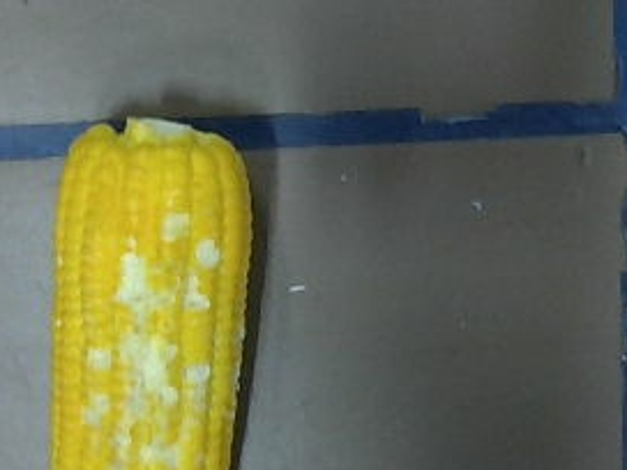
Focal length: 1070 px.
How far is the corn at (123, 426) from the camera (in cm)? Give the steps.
Actual size ≈ 4.8 cm
Endpoints: (51, 425), (235, 430)
Size in pixels = √((235 − 51)² + (430 − 425)²) = 184 px
Depth = focal length × actual size ÷ size in pixels = 1070 × 4.8 ÷ 184 = 27.9 cm
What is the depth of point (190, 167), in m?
0.266
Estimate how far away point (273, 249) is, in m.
0.313
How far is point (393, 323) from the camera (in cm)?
31.8
